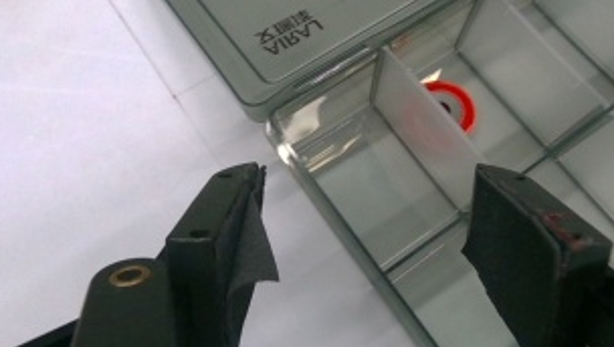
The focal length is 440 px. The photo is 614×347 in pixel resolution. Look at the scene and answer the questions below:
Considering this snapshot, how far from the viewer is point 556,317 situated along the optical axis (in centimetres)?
6.2

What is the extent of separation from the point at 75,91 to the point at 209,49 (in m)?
0.06

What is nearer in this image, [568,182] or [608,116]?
[608,116]

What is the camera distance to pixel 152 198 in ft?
0.59

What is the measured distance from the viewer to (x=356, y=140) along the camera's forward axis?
7.31 inches

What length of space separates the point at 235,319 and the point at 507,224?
0.189 feet

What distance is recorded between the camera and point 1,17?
21.1cm

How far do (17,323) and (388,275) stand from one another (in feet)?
0.46

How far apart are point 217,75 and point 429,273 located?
125mm

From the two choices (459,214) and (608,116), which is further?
(459,214)

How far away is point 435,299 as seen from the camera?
164mm

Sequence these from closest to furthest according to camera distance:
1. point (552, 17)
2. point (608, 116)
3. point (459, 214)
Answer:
point (608, 116) < point (459, 214) < point (552, 17)

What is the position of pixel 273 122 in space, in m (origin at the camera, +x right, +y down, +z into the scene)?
(-0.011, -0.017, 0.147)

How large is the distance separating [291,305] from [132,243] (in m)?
0.07

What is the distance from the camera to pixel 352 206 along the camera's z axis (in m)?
0.18

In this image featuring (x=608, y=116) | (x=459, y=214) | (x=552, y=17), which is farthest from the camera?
(x=552, y=17)

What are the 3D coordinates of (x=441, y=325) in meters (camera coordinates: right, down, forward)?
(0.050, 0.057, 0.161)

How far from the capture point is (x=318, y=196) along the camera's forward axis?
17.3 centimetres

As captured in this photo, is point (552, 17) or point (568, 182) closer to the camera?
point (568, 182)

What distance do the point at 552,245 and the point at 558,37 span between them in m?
0.18

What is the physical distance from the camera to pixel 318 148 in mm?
185

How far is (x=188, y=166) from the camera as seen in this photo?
185mm

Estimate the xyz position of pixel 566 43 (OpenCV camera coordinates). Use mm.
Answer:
(121, -61, 199)
